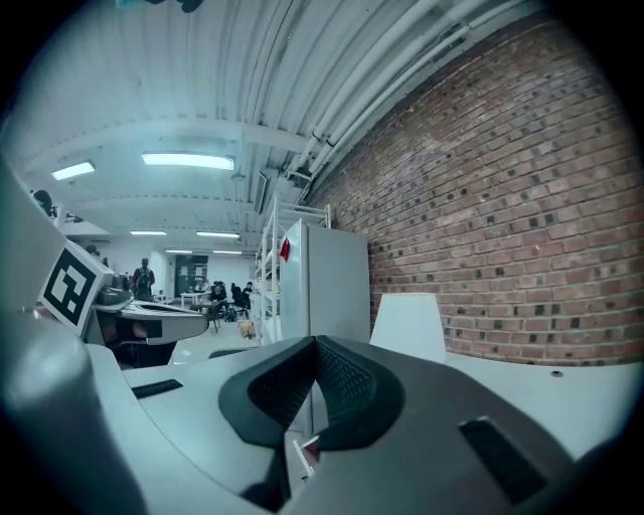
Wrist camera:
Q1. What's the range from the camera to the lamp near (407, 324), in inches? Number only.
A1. 11.9

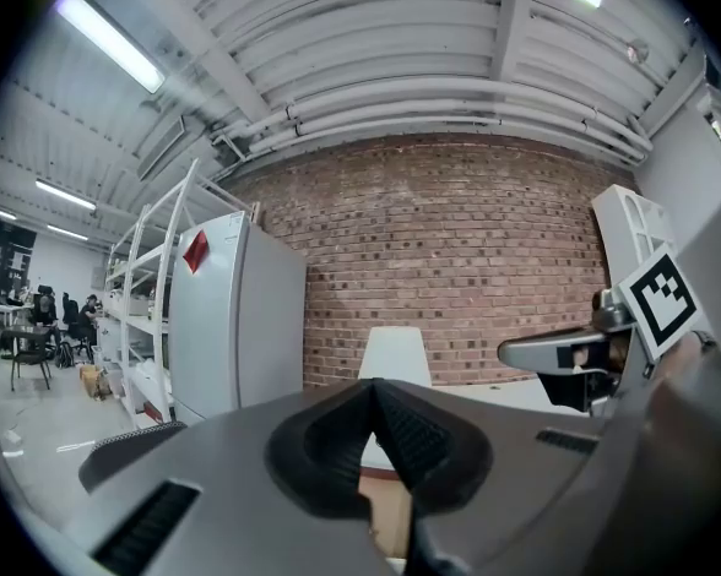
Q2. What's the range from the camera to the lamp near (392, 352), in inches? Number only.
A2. 17.7

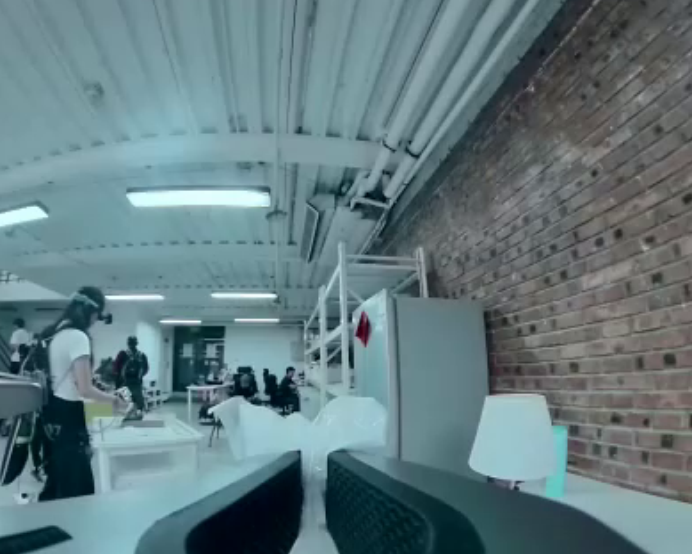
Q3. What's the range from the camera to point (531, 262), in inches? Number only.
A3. 43.7

